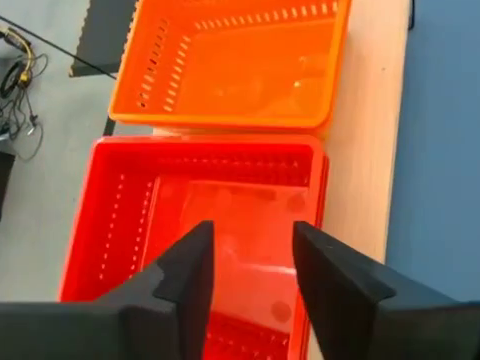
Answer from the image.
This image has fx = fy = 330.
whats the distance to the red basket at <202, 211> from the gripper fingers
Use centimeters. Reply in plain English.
The red basket at <202, 211> is 12.1cm away.

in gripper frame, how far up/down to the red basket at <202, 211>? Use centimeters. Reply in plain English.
It's 4.1cm down in the gripper's frame.

